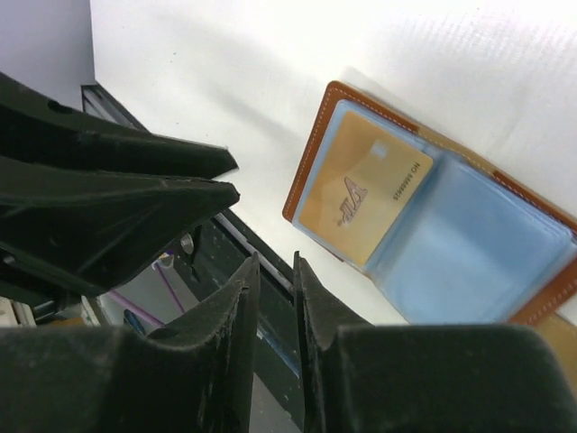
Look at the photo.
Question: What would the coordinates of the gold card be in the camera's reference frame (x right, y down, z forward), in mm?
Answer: [46, -26, 199]

